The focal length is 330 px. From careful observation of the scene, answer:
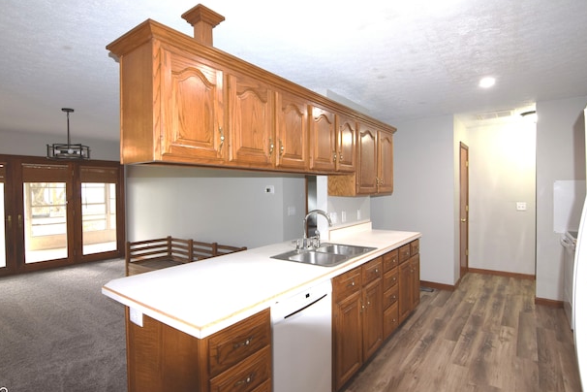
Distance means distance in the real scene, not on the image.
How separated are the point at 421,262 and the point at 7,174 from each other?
6.76 m

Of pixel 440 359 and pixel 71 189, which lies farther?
pixel 71 189

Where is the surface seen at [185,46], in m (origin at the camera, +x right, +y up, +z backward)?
(-0.53, 0.73, -1.63)

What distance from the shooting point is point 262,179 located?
4986mm

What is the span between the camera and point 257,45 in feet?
7.58

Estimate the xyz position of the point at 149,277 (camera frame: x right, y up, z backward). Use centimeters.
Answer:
(-82, -47, -189)

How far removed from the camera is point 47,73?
281 centimetres

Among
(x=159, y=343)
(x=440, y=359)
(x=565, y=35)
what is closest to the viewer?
(x=159, y=343)

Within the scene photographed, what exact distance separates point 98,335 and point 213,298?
7.72ft

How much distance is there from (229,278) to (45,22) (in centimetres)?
185

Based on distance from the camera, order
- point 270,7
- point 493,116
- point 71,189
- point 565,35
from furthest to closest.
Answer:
point 71,189 → point 493,116 → point 565,35 → point 270,7

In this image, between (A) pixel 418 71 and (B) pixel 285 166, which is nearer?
(B) pixel 285 166

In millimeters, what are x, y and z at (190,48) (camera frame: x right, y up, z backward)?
(-513, 733, -1652)

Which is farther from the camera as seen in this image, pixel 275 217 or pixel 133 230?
pixel 133 230

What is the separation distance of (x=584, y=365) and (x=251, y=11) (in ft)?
6.83

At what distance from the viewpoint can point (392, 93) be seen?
135 inches

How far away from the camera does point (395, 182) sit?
16.0 feet

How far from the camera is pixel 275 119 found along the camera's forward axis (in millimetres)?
2198

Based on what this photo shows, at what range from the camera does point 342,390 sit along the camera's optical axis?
7.49 ft

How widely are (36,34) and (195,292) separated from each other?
1.94 meters

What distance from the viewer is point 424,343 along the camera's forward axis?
2962mm

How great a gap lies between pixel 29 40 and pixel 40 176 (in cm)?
464

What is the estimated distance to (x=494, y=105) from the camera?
12.8ft
